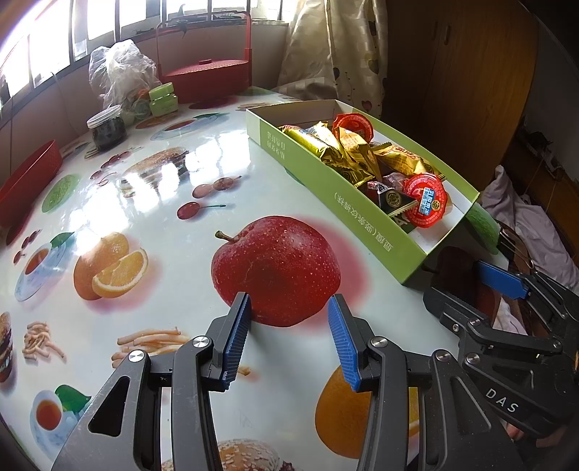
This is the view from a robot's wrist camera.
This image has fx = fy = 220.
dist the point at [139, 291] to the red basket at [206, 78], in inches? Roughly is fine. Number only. 17
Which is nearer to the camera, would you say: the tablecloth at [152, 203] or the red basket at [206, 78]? tablecloth
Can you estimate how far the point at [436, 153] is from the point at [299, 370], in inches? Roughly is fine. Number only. 39
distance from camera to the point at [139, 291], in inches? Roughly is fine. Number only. 5
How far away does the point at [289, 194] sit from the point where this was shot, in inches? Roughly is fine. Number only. 7
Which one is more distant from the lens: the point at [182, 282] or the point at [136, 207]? point at [136, 207]
